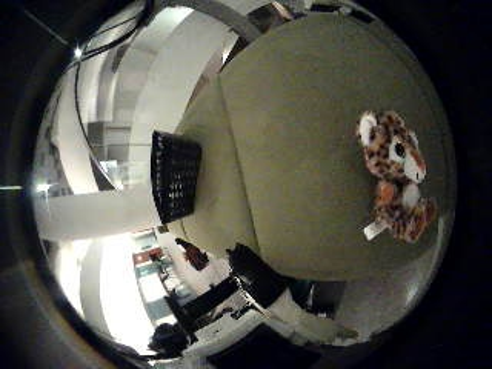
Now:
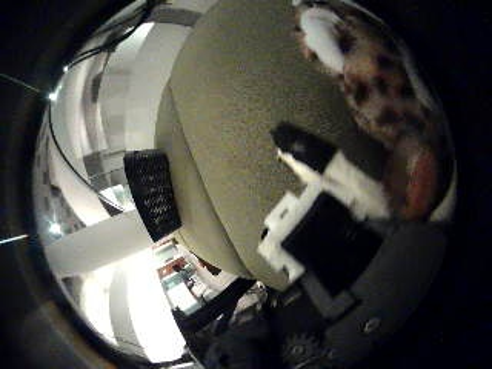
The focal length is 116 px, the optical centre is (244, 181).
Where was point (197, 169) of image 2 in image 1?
[240, 167]
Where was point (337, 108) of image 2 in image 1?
[354, 157]
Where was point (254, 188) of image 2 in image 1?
[296, 189]
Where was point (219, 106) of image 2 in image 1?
[281, 128]
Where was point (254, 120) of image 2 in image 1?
[308, 148]
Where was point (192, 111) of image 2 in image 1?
[250, 119]
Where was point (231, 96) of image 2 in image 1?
[294, 125]
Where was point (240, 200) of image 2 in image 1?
[281, 196]
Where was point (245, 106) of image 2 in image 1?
[304, 137]
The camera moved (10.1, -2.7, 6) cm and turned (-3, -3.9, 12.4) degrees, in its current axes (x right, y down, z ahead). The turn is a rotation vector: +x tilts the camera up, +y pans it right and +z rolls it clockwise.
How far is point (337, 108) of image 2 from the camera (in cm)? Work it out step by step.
In image 1: (354, 157)
Lens distortion: too large to triangulate
Estimated depth ≈ 6.4 cm
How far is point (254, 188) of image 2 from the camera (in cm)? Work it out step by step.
In image 1: (296, 189)
Lens distortion: small
With the camera's turn undone = (296, 189) rotated by (3, 3.9, -12.4) degrees = (306, 171)
Parallax in x = 306 - 254 = 52 px
Pixels from centre = 306 - 244 = 62 px
Depth = (focal length × move right - pixels from centre × move ahead) / parallax = (116 × 10.1 - 62 × 6) / 52 = (1171.6 - 372) / 52 = 799.6 / 52 = 15.4 cm
